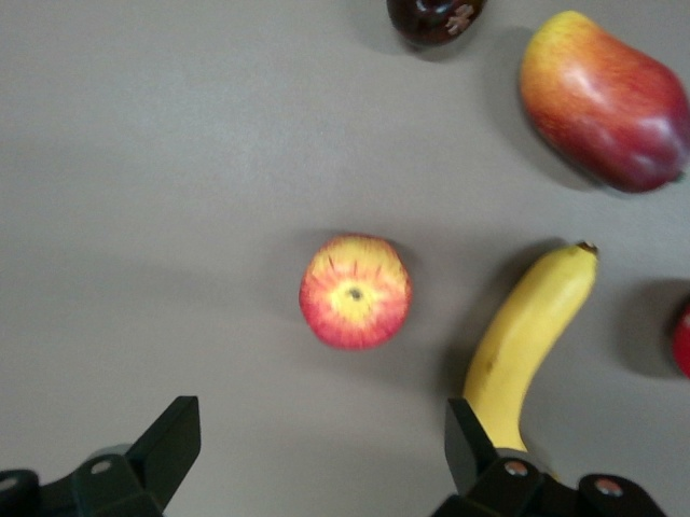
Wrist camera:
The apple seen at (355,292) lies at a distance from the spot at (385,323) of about 2.7 cm.
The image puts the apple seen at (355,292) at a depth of 25.4 cm.
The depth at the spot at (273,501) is 34.8 cm.
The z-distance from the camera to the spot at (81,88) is 30.1 cm.
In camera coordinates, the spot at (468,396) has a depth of 29.3 cm.
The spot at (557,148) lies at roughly 26.8 cm from the camera.
